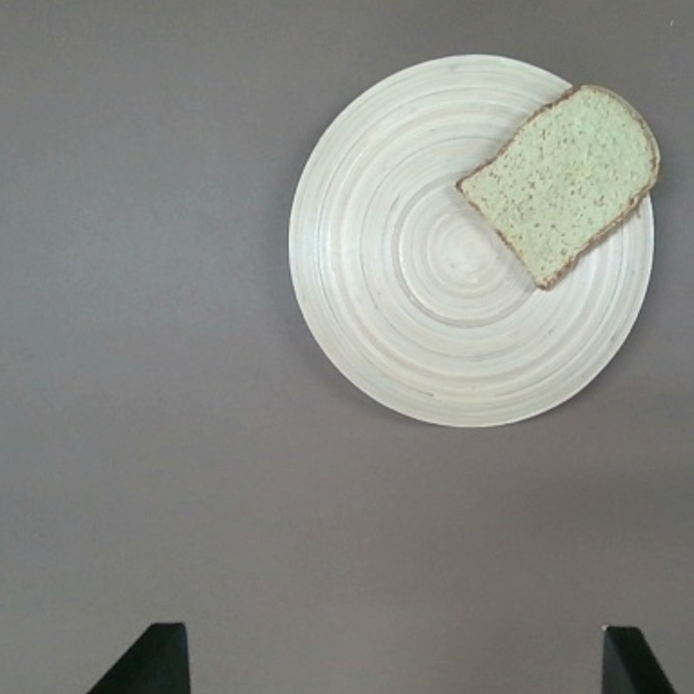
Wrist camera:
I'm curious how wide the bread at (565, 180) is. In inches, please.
5.6 inches
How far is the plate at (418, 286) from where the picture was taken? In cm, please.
61.8 centimeters
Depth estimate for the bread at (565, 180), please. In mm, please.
568 millimeters
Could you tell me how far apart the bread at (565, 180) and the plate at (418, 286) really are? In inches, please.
6.0 inches
